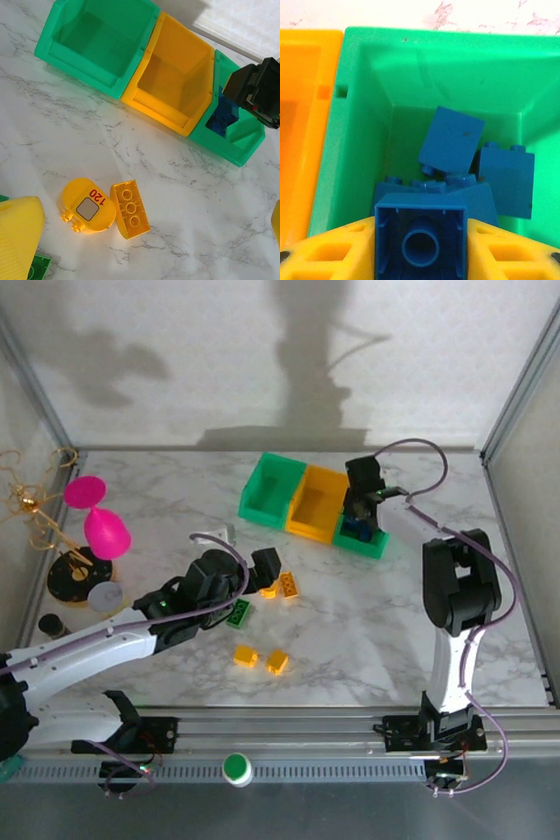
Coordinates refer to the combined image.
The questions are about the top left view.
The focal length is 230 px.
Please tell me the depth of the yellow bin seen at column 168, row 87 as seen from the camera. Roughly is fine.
43 cm
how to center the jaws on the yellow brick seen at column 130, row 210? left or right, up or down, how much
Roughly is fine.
3 cm left, 14 cm down
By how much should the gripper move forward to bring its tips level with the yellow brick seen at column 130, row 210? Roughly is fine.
13 cm
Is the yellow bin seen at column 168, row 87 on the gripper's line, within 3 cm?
No
